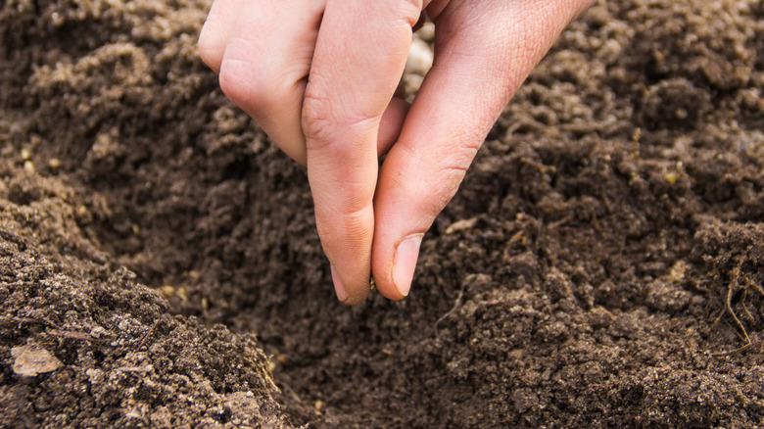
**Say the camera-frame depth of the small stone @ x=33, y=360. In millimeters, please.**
223 mm

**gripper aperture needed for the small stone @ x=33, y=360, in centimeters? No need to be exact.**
1 cm

